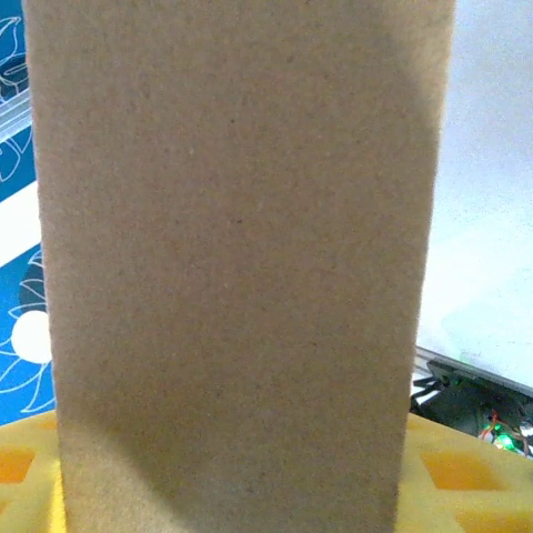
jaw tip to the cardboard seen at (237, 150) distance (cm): 6.3
